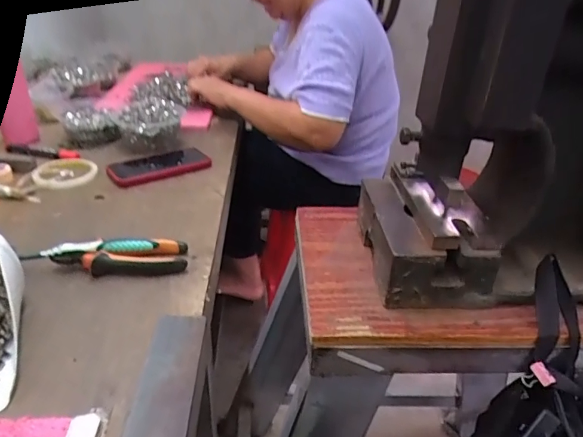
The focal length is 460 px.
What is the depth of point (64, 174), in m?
0.755
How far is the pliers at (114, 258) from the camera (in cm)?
54.2
